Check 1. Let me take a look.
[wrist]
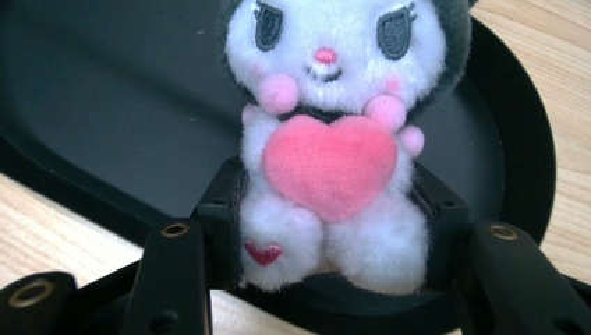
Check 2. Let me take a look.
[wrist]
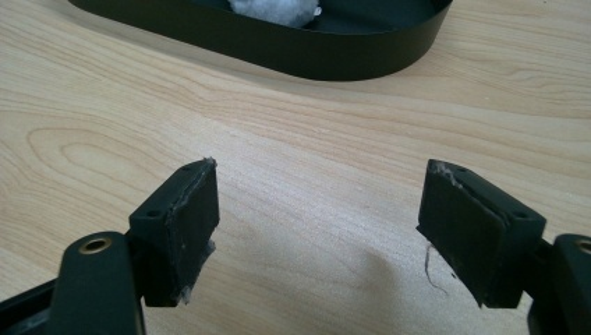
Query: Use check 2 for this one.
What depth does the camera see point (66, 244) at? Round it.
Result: 0.12 meters.
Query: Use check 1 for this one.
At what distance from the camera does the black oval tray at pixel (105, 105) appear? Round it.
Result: 0.15 meters.
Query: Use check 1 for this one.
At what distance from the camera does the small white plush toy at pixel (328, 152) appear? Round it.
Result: 0.07 meters.
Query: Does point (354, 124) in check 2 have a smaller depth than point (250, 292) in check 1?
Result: No.
